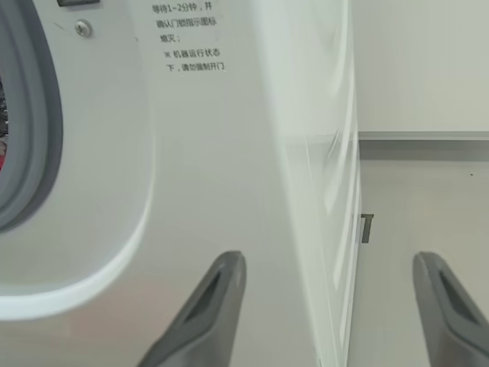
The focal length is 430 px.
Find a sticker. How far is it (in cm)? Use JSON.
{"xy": [182, 1], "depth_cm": 17.5}
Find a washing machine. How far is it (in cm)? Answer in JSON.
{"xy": [120, 38], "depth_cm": 20.4}
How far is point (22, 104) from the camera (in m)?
0.232
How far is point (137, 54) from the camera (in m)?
0.207
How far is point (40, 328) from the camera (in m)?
0.345
